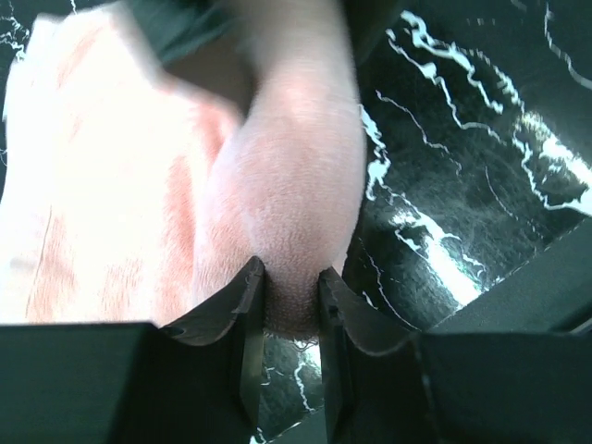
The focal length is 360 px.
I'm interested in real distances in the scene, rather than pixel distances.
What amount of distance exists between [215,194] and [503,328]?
5.79 inches

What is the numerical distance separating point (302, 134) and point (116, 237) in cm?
13.3

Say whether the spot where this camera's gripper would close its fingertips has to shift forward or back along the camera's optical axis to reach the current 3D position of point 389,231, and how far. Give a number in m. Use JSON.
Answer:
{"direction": "forward", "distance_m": 0.034}

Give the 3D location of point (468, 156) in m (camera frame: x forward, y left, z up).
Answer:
(0.175, -0.084, 0.034)

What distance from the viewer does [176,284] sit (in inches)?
7.23

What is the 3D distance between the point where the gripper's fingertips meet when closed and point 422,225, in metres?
0.07

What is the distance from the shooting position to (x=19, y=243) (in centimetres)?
22.1

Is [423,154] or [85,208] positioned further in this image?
[85,208]

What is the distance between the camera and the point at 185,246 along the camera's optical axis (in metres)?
0.18

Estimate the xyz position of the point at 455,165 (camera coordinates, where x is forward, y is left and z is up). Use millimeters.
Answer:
(177, -78, 30)

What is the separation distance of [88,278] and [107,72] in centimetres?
12.5

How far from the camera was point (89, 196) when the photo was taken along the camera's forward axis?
21.1 centimetres

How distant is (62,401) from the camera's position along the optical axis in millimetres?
30

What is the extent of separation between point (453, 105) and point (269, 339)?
0.15 metres

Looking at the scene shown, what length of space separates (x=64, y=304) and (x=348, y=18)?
0.21 m

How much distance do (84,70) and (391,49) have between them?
0.605 ft

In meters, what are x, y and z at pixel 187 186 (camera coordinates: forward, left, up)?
(0.190, 0.058, 0.021)

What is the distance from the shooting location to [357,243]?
187 millimetres

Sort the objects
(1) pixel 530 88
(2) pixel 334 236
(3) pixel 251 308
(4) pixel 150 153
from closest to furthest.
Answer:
(3) pixel 251 308
(2) pixel 334 236
(1) pixel 530 88
(4) pixel 150 153

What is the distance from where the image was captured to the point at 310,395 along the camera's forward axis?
0.620 ft

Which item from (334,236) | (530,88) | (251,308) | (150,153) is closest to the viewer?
(251,308)

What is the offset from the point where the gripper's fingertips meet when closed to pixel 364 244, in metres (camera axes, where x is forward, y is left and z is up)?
(0.037, -0.037, 0.009)

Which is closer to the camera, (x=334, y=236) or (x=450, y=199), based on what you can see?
(x=334, y=236)

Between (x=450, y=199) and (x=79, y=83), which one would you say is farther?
(x=79, y=83)

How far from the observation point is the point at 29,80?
238 mm

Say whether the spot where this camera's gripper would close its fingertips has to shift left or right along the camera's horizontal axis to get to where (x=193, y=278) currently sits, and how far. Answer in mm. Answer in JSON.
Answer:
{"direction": "left", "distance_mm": 44}

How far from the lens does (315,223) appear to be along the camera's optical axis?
12.6 cm
